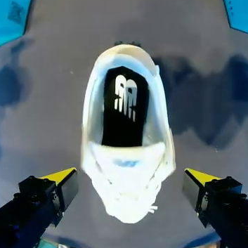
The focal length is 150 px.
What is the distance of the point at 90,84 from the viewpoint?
0.471ft

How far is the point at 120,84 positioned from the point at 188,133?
0.477 ft

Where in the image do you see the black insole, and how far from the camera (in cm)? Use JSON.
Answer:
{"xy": [123, 109], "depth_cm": 19.5}

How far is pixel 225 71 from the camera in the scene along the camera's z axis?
0.206 m

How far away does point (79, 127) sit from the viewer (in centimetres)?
24.9

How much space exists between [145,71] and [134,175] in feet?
0.330

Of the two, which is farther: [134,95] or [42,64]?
[42,64]

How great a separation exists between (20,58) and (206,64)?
353mm

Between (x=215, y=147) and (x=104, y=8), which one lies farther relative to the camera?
(x=215, y=147)

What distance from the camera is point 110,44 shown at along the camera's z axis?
0.692ft

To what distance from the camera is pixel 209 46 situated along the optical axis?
0.198m

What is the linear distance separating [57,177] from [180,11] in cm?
28.6

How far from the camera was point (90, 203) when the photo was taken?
0.295m

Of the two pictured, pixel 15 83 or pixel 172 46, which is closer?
pixel 172 46

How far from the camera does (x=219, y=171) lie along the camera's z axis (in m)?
0.256

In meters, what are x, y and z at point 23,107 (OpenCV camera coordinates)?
(-0.204, -0.030, 0.248)

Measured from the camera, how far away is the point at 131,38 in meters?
0.206

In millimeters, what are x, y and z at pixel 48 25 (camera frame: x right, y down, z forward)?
(-144, -181, 205)
